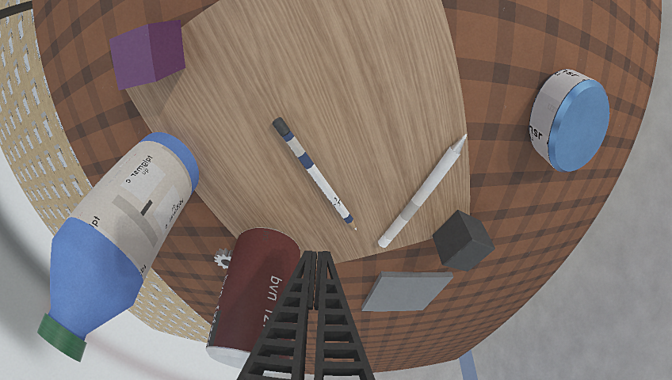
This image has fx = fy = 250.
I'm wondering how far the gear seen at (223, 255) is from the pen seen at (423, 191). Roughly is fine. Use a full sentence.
The 3D distance between the pen seen at (423, 191) and the gear seen at (223, 255) comes to 21 centimetres.

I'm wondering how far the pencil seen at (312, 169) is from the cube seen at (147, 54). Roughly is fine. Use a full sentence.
The 3D distance between the cube seen at (147, 54) and the pencil seen at (312, 169) comes to 13 centimetres.

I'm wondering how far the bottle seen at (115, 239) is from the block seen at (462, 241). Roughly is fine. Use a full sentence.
The 3D distance between the block seen at (462, 241) and the bottle seen at (115, 239) comes to 25 centimetres.

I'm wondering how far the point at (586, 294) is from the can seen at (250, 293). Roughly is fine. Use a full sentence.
The 3D distance between the can seen at (250, 293) and the point at (586, 294) comes to 61 centimetres.

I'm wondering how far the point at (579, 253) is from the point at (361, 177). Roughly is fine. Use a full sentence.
The 3D distance between the point at (361, 177) and the point at (579, 253) comes to 53 centimetres.

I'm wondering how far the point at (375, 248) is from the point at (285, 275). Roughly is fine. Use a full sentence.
The 3D distance between the point at (285, 275) and the point at (375, 248) comes to 10 centimetres.

